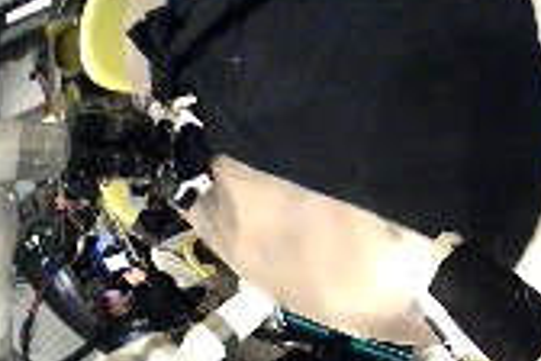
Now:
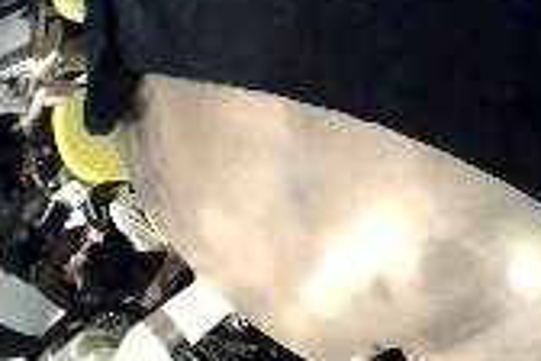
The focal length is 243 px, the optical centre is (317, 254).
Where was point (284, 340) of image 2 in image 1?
[315, 314]
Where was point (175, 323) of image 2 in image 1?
[228, 323]
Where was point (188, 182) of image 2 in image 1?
[236, 206]
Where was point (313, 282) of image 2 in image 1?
[326, 255]
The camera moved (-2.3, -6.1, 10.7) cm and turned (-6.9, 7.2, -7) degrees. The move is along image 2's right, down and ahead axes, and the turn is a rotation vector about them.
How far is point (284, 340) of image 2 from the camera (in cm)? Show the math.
Same point in image 1: (315, 314)
Lens distortion: small
Without the rotation = (315, 314) rotated by (6.9, -7.2, 7) degrees = (279, 282)
Disparity in y = 282 - 340 = -58 px
Pixels from centre = 282 - 254 = 28 px
Depth = (focal length * move down - pixels from centre * move ahead) / disparity = (243 * (-6.1) - 28 * 10.7) / (-58) = (-1482.3 - 299.6) / (-58) = -1781.9 / (-58) = 30.7 cm
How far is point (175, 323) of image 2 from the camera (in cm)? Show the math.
Same point in image 1: (228, 323)
Lens distortion: too large to triangulate
Estimated depth: about 38.0 cm
